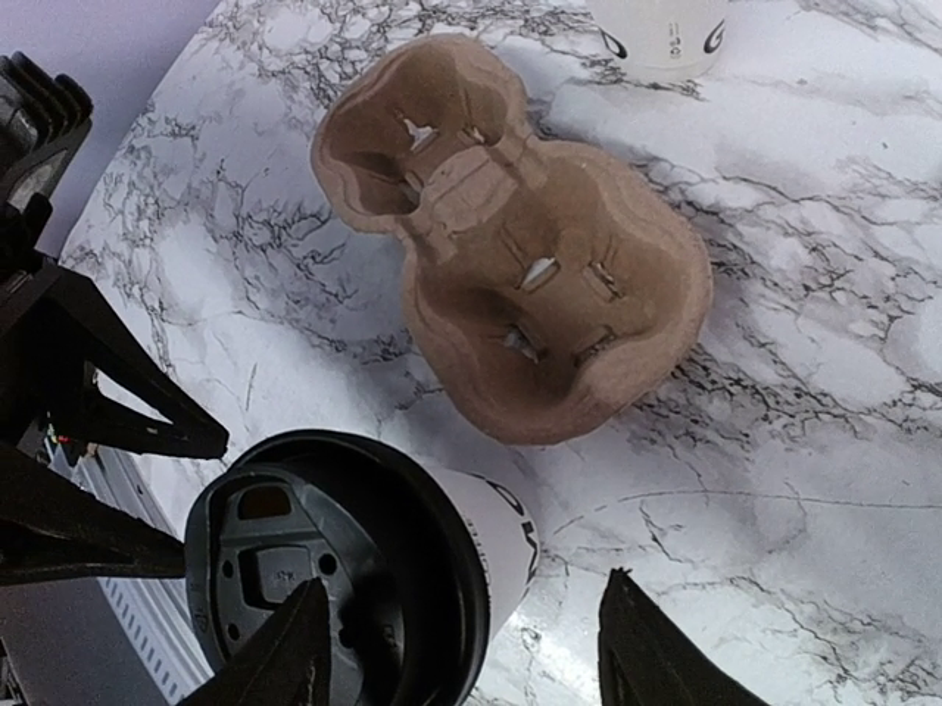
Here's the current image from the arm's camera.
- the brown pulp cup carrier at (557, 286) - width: 0.100 m
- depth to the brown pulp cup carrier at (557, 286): 0.219 m
